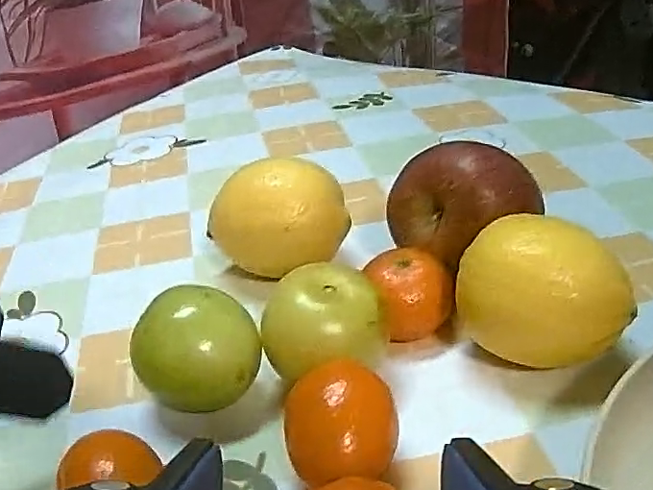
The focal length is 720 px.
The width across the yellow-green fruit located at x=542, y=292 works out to 6.1 cm.
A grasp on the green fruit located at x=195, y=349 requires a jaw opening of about 4.6 cm.
